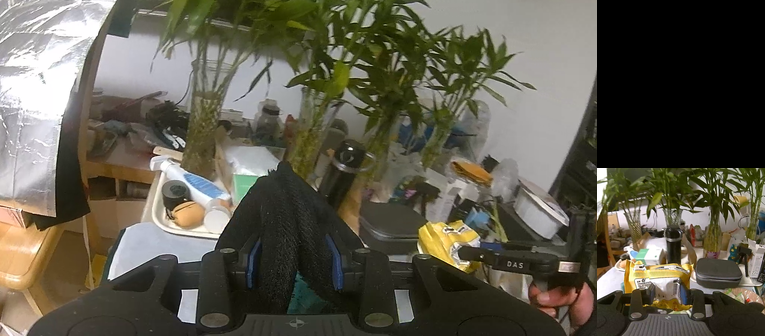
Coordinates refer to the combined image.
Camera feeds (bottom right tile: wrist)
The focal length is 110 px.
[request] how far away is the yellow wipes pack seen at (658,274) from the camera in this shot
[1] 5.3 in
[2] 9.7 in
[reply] 1
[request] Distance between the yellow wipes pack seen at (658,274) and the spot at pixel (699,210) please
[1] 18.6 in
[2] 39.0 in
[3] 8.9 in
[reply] 2
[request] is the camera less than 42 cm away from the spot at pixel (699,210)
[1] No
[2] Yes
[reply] 1
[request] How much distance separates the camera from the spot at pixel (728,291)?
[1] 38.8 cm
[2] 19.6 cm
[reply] 1
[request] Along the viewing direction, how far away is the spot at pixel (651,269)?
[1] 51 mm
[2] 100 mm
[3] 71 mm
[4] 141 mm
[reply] 4
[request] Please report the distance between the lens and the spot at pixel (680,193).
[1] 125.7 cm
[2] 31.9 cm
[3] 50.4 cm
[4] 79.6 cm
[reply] 3
